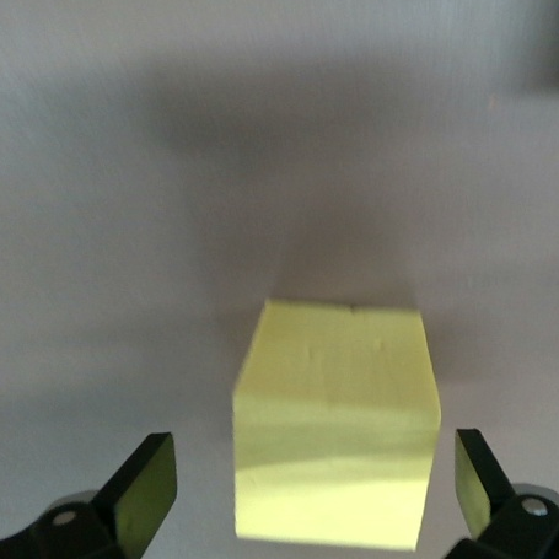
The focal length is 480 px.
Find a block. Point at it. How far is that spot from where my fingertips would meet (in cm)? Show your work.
Where the fingertips would meet: at (315, 439), depth ≈ 16.4 cm
Block: at (337, 402), depth ≈ 14.3 cm
Ahead = object depth - fingertip depth = 14.3 - 16.4 = -2.1 cm
Right of the fingertips ≈ 0.8 cm
Down from the fingertips ≈ -1.9 cm
Straight-line distance = √(ahead² + right² + down²) = √((-2.1)² + 0.8² + (-1.9)²) = 2.9 cm
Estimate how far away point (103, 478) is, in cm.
23.3
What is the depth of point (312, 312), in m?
0.188
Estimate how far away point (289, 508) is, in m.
0.155
